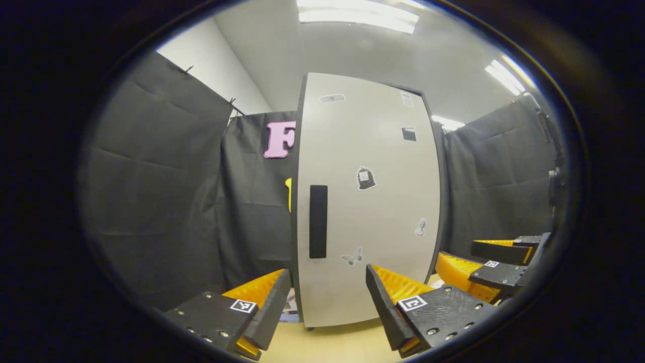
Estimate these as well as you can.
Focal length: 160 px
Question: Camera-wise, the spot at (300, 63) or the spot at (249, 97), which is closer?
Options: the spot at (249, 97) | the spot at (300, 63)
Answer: the spot at (300, 63)

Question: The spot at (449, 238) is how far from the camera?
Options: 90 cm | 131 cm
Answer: 90 cm

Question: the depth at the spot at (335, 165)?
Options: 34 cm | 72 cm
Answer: 34 cm

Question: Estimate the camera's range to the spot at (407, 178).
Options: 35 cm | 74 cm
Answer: 35 cm

